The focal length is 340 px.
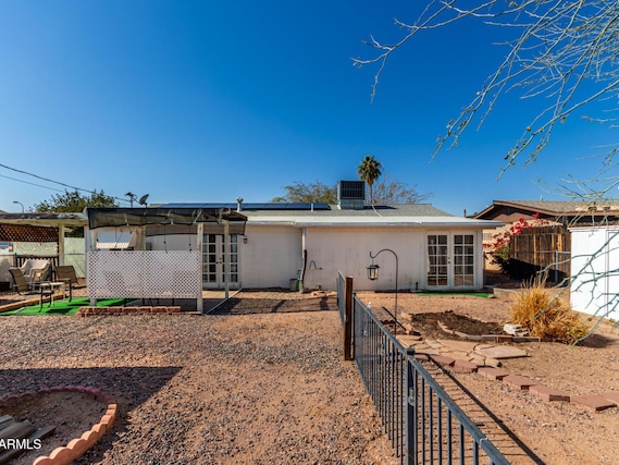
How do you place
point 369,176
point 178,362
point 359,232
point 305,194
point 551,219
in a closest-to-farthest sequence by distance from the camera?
point 178,362 → point 359,232 → point 551,219 → point 369,176 → point 305,194

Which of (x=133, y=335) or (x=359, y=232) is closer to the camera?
(x=133, y=335)

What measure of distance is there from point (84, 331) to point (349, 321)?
5419mm

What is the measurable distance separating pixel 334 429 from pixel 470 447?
116cm

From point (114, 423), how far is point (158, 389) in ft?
2.66

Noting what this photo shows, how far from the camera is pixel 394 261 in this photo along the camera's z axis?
39.3 feet

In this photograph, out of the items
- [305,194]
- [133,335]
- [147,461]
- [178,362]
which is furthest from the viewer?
[305,194]

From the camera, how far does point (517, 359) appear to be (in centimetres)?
500

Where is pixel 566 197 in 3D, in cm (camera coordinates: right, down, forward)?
(153, -21, 201)

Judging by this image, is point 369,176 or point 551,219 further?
point 369,176

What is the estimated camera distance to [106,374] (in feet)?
14.8

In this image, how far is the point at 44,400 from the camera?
12.1ft

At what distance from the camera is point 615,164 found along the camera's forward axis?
1.92 m

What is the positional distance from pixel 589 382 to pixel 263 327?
5.24 m

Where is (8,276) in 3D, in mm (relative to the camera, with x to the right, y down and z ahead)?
(-10327, 1493, 11782)

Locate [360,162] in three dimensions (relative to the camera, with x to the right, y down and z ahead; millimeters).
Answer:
(4153, -5637, 27592)

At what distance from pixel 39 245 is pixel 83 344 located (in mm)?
10032

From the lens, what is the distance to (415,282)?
12.0 meters

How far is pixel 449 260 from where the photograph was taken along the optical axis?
12.1 metres

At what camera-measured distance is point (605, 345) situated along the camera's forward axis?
563 cm

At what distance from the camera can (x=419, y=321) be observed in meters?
7.25

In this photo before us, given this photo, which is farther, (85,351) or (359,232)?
(359,232)

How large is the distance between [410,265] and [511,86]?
10.3 metres
